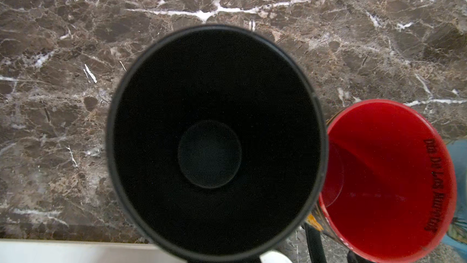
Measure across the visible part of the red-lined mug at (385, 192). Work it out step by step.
Actual size ≈ 10.3 cm
Edge pixels: (372, 261), (404, 105)
Apparent size = √((404 - 372)² + (261 - 105)²) = 159 px
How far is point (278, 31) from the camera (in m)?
0.26
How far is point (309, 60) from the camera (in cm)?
25.6
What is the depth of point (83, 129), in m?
0.22
